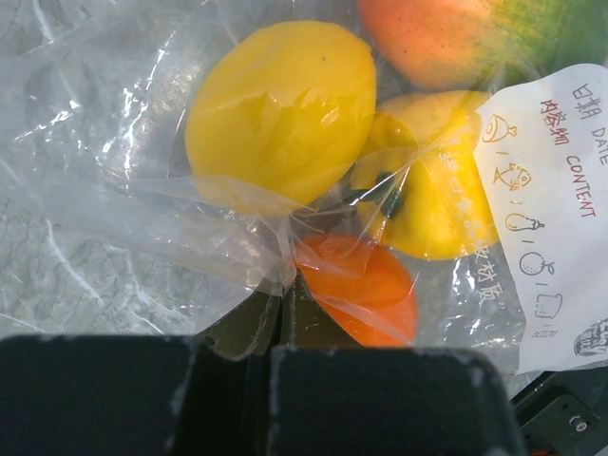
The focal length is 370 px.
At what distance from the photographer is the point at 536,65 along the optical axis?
142mm

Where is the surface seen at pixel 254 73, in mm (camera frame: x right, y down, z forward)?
(-17, -54, 129)

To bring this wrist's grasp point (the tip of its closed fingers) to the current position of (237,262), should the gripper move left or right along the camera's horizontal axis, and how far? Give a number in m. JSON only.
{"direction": "left", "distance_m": 0.029}

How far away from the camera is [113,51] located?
163mm

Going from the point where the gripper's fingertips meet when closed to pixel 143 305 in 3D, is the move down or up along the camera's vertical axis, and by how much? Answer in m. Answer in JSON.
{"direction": "down", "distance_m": 0.026}

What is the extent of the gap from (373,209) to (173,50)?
11.5 cm

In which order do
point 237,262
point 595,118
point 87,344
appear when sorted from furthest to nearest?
point 237,262 > point 595,118 > point 87,344

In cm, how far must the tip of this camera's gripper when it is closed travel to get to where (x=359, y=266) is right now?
3.2

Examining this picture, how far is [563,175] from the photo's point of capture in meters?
0.128

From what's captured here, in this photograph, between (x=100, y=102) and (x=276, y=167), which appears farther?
(x=100, y=102)

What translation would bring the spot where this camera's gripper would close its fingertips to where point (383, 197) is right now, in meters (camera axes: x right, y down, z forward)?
(0.038, -0.031, 0.000)

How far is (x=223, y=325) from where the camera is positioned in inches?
3.39

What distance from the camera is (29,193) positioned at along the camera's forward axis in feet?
0.589

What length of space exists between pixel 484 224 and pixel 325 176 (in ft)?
0.206

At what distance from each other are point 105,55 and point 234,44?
57 mm

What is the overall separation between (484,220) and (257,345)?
105mm

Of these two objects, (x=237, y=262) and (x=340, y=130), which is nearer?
(x=340, y=130)

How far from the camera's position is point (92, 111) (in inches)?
6.72

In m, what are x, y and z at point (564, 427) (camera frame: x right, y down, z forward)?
(0.226, 0.171, 0.318)

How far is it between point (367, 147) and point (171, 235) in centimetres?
11.2

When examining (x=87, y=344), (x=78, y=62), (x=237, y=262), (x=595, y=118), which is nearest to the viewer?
(x=87, y=344)

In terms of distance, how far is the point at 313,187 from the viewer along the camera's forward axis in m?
0.142

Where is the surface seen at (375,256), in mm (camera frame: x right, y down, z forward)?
(32, 12, 164)

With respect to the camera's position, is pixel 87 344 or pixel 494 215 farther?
pixel 494 215

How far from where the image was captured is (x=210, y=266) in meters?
0.205

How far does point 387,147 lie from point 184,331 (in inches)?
6.37

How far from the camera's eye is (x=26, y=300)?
20.1 centimetres
